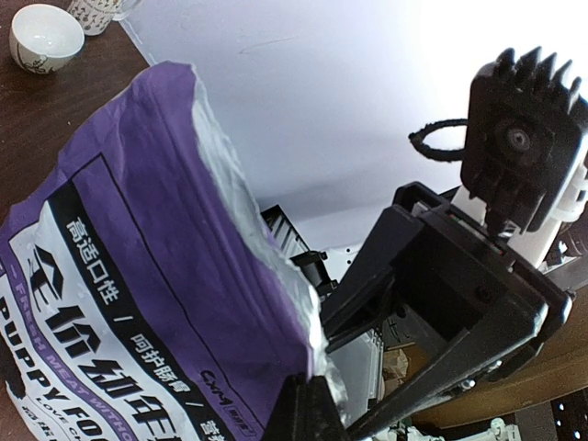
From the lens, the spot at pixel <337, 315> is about 116 mm away.
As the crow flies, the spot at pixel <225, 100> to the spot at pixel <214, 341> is 599 mm.
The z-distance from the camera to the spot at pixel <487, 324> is 97 mm.
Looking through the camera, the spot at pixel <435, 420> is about 2388 mm away.
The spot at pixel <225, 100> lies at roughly 598 mm from the camera.
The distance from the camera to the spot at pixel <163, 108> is 86 mm.
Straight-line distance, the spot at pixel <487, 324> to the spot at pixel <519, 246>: 69 mm.
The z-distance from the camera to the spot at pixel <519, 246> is 138 mm.
